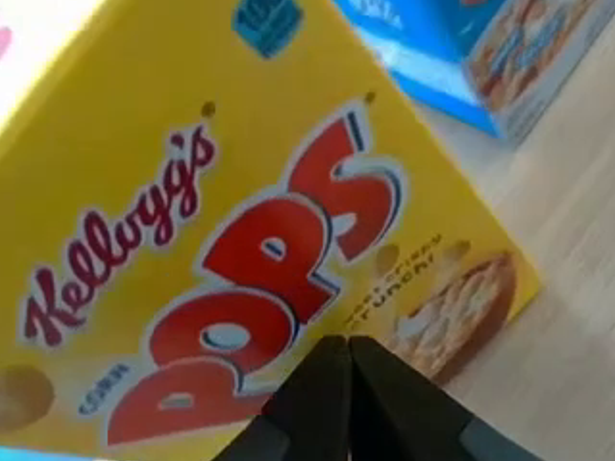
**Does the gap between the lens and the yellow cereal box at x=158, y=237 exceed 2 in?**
yes

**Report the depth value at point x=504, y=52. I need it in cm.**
13.4 cm

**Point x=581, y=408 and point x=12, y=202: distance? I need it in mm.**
122 mm

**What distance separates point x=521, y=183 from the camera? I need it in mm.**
159 mm

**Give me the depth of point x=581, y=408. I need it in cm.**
13.5 cm

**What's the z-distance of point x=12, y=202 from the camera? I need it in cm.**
6.2 cm

